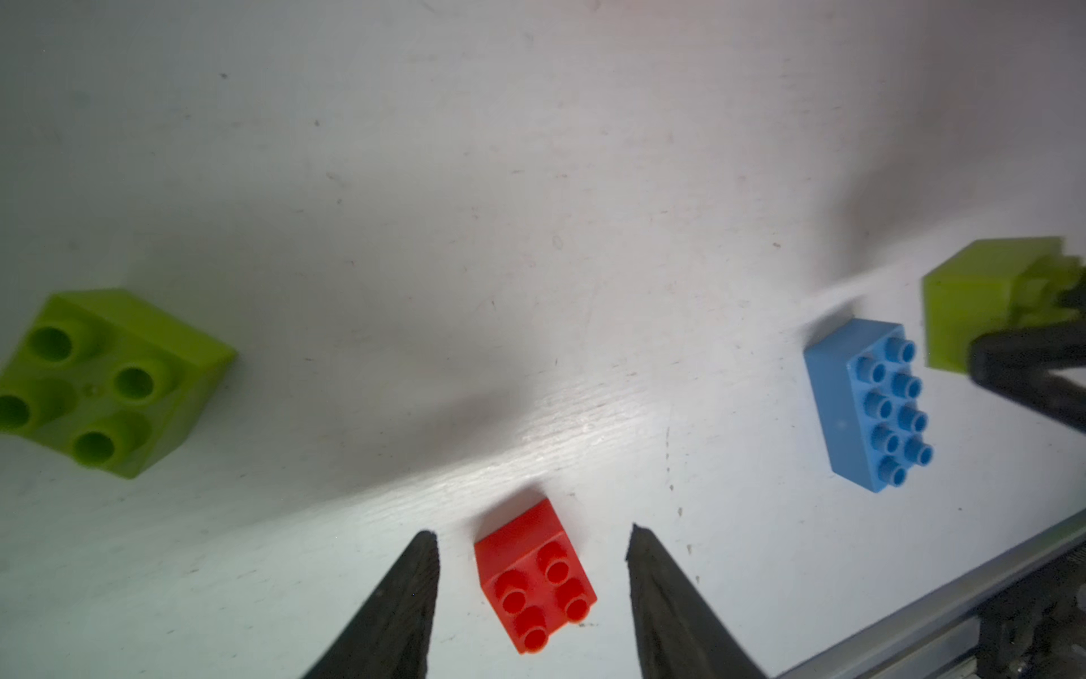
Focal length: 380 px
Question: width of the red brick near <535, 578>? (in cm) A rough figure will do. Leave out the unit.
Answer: 3

